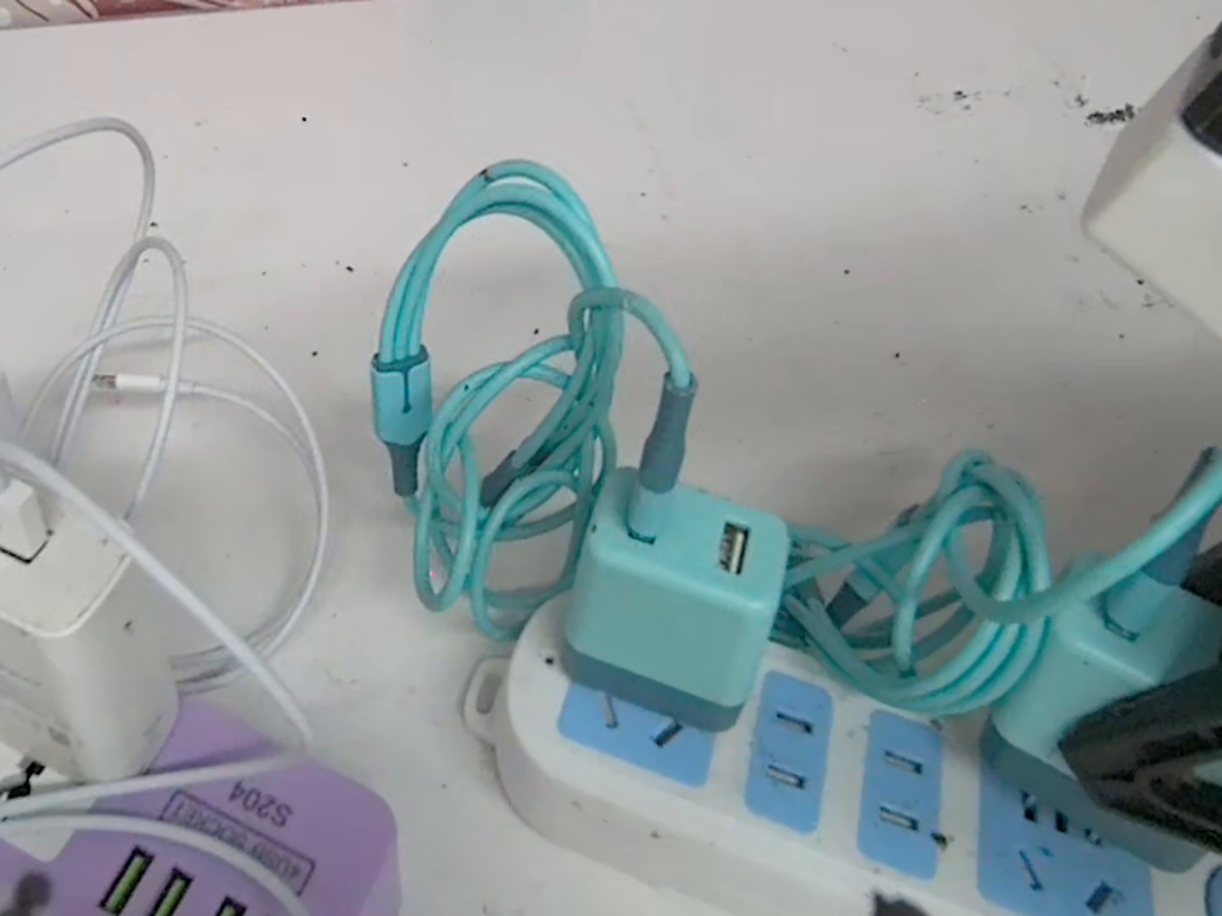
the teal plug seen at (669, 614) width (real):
3.9 centimetres
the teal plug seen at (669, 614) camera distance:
22.6 centimetres
